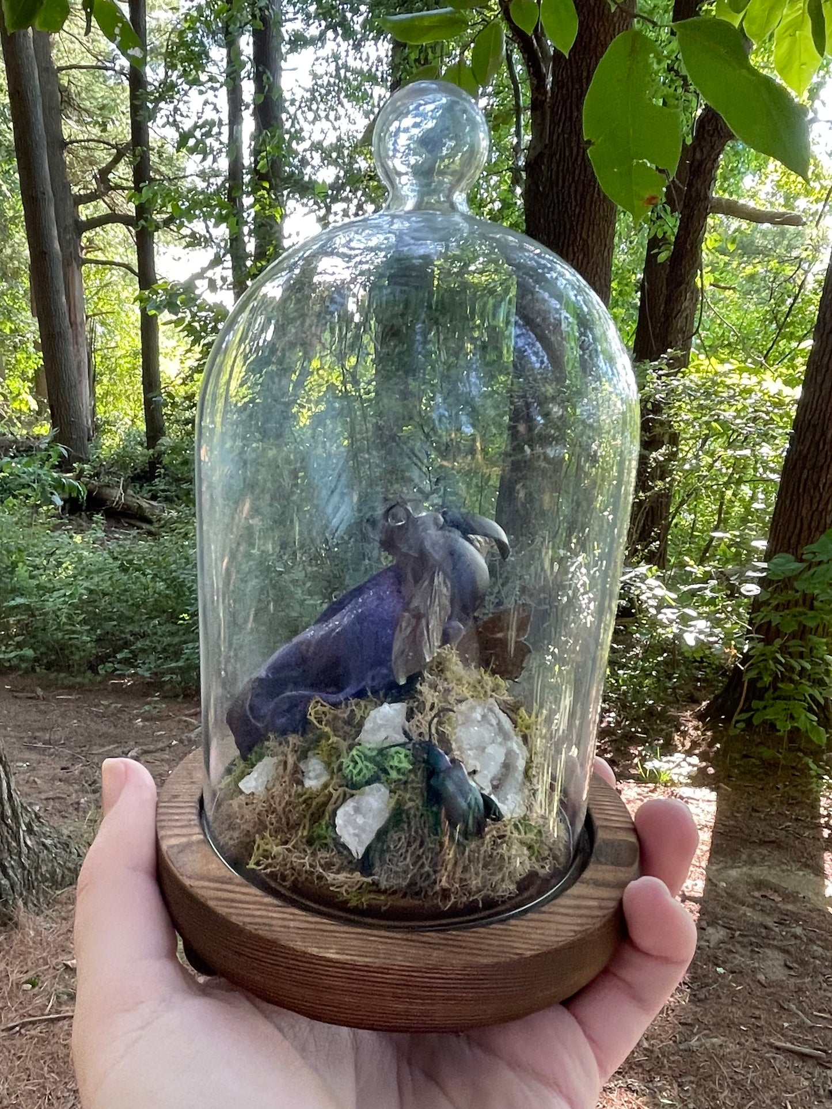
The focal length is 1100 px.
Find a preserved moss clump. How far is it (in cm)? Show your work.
Pixel: (414, 804)
Edge pixels: (214, 811), (557, 808)
Size in the image = √((557 − 214)² + (811 − 808)²) = 343 px
Real size ≈ 7.6 cm
Depth = focal length × real size / size in the image = 1100 × 7.6 / 343 = 24.4 cm
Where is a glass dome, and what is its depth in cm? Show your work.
Pixel: (410, 548)
Edge pixels: (391, 920), (437, 82)
Size in the image = √((437 − 391)² + (920 − 82)²) = 839 px
Real size ≈ 21.2 cm
Depth = focal length × real size / size in the image = 1100 × 21.2 / 839 = 27.8 cm
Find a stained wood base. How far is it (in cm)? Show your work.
Pixel: (391, 955)
Edge pixels: (171, 915), (614, 948)
Size in the image = √((614 − 171)² + (948 − 915)²) = 444 px
Real size ≈ 9.0 cm
Depth = focal length × real size / size in the image = 1100 × 9.0 / 444 = 22.3 cm
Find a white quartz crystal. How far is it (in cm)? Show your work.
Pixel: (492, 753)
Edge pixels: (468, 701), (519, 815)
Size in the image = √((519 − 468)² + (815 − 701)²) = 125 px
Real size ≈ 2.9 cm
Depth = focal length × real size / size in the image = 1100 × 2.9 / 125 = 25.5 cm
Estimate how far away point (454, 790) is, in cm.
24.0
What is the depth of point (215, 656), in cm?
30.2
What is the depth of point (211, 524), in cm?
29.8
